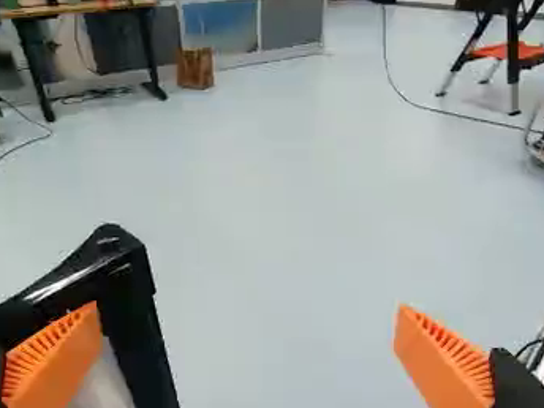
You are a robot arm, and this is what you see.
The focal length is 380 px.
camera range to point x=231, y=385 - 1.0 m
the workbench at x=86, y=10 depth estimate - 2.6 m
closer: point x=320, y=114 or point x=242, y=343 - Point x=242, y=343
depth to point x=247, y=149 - 2.3 m
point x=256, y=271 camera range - 1.4 m
